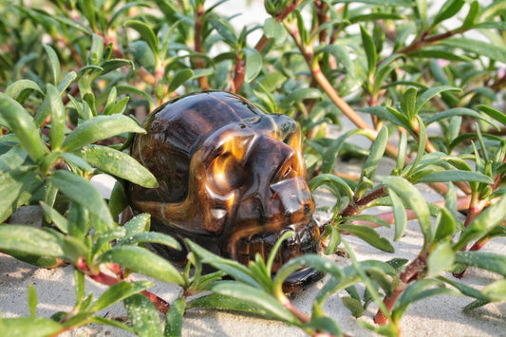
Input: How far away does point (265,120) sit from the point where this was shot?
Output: 0.222 metres, roughly.
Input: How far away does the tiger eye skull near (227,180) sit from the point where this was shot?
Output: 0.216 metres, roughly.
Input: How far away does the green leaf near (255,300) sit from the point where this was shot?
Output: 0.174 metres, roughly.
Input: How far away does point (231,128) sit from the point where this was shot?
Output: 0.211 metres, roughly.
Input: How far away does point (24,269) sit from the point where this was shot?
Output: 0.235 metres, roughly.
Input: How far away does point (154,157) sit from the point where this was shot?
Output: 0.221 metres, roughly.
